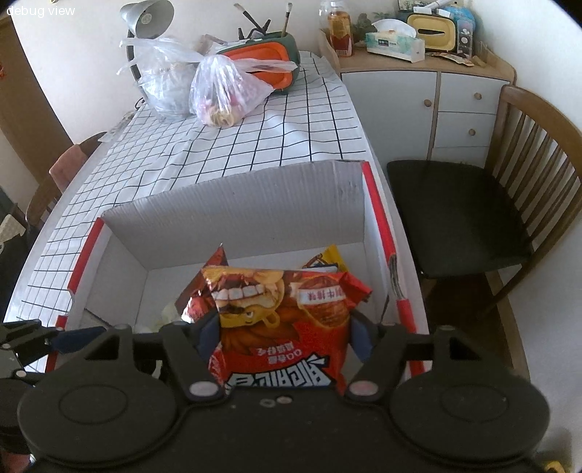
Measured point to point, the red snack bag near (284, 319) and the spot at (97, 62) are 126.5 cm apart.
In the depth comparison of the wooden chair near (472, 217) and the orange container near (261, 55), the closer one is the orange container.
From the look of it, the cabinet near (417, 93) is 61.0 cm from the camera.
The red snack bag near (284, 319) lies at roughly 12.0 cm from the camera.
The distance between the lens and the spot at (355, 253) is 27.7 cm.
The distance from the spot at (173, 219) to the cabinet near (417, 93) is 72.5 cm.
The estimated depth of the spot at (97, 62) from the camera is 71.1 cm.
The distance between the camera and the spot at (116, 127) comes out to 75.2 cm.
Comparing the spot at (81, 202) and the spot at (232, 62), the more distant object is the spot at (81, 202).
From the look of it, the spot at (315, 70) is 64.6 cm from the camera.
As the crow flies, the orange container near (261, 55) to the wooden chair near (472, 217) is 68.1 cm.
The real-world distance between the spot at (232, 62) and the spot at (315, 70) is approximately 32.8 cm.
